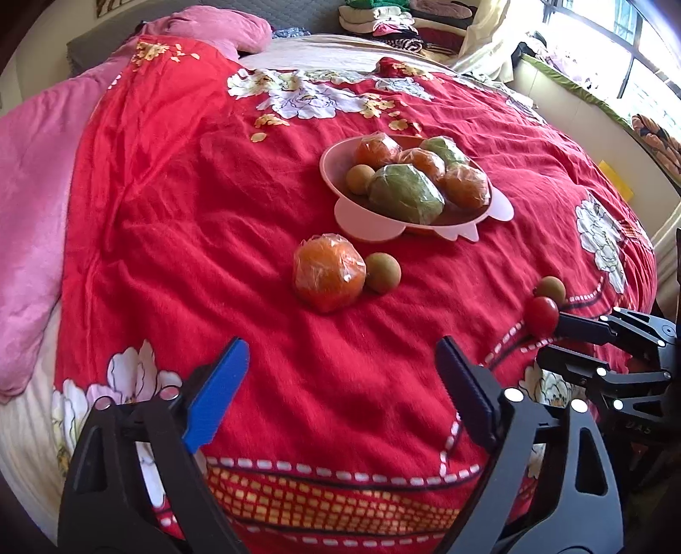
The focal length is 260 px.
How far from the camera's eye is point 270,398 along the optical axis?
4.40 inches

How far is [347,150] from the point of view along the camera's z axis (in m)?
0.221

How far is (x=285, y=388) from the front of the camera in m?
0.115

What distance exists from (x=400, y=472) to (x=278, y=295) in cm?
11.5

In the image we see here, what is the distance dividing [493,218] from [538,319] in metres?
0.085

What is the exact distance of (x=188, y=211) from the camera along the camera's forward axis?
0.623 ft

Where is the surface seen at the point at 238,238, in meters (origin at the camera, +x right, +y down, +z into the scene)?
(-0.070, -0.023, 0.171)

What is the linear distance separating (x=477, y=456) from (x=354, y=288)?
0.118 meters

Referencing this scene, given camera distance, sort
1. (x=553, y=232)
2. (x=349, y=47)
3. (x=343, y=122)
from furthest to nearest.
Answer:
(x=349, y=47) → (x=343, y=122) → (x=553, y=232)

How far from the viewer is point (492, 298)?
158 millimetres

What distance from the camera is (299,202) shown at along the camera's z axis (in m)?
0.186

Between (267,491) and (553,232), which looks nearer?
(267,491)

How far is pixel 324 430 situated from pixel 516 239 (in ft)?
0.682

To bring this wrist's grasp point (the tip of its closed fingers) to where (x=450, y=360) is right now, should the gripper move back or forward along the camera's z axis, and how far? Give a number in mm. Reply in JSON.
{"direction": "back", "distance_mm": 37}

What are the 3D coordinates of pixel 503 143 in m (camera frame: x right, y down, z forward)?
(0.220, -0.174, 0.273)

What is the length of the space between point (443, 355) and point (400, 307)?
0.177 ft

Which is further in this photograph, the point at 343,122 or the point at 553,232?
the point at 343,122

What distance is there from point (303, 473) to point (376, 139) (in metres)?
0.235

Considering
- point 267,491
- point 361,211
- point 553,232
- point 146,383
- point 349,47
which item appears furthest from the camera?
point 349,47

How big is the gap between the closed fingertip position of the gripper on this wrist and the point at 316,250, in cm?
4.8

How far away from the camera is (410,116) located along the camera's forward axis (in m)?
0.273

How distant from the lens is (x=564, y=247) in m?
0.183

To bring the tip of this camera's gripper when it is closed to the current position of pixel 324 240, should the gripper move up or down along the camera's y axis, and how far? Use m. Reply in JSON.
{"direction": "up", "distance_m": 0.052}

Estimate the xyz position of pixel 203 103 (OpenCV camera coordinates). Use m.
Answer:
(-0.190, -0.235, 0.272)

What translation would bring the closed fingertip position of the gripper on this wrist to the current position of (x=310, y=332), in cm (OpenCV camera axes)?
(-1.5, -0.4, 0.2)

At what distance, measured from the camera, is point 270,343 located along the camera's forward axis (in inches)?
4.97

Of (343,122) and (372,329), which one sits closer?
(372,329)
